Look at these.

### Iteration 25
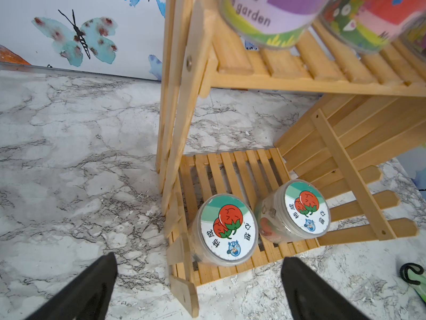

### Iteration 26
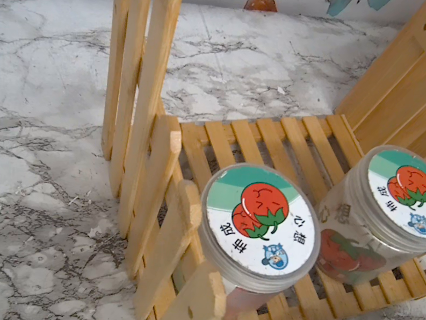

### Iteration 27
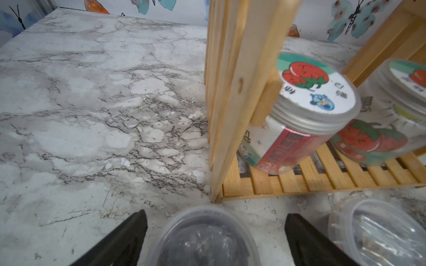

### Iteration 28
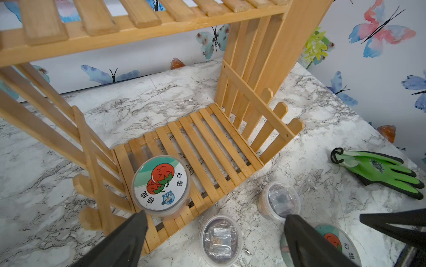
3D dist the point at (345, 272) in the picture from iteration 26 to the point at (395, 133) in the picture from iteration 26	6 inches
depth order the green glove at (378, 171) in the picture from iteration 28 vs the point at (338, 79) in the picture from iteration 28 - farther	the point at (338, 79) in the picture from iteration 28
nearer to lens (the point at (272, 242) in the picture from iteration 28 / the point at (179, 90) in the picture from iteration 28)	the point at (272, 242) in the picture from iteration 28
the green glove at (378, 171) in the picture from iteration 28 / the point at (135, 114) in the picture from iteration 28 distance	26 inches
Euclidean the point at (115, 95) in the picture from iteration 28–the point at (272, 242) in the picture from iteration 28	20 inches
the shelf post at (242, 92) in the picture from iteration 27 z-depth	2 inches
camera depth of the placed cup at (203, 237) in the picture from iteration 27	4 inches
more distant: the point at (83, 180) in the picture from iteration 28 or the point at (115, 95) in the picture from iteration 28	the point at (115, 95) in the picture from iteration 28
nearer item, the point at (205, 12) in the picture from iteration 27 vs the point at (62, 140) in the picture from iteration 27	the point at (62, 140) in the picture from iteration 27
